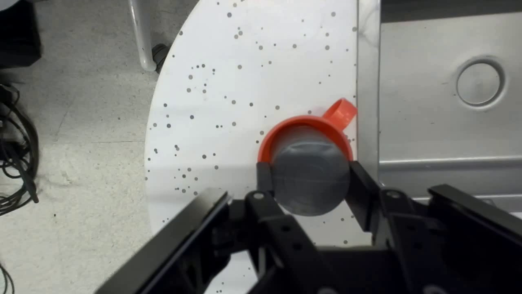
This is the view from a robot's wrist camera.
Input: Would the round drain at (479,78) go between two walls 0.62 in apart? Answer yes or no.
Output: No.
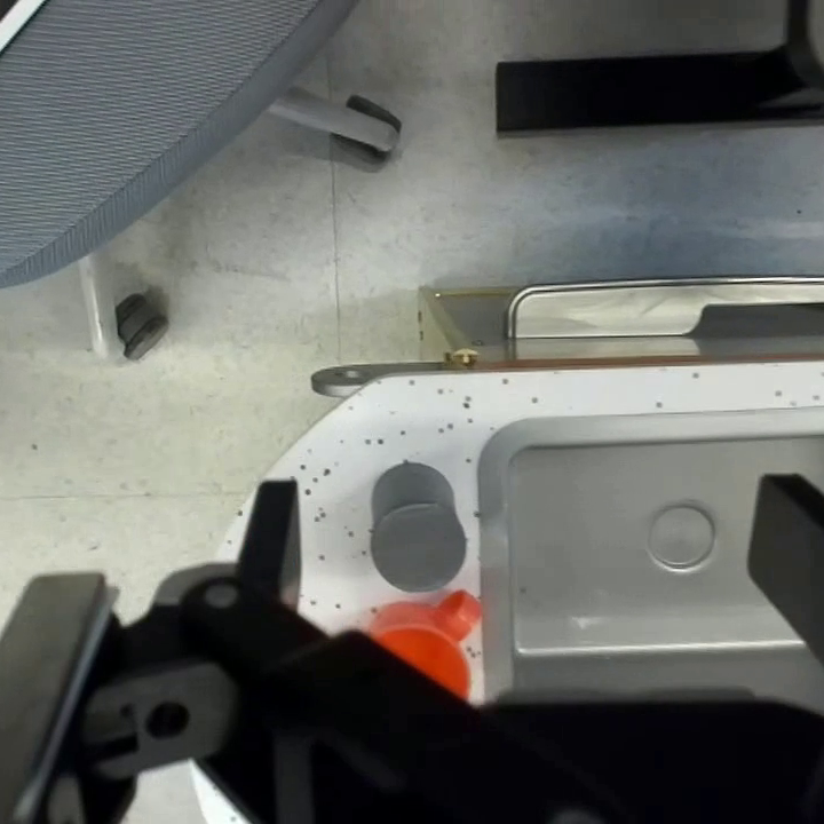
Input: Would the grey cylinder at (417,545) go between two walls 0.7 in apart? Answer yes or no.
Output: No.
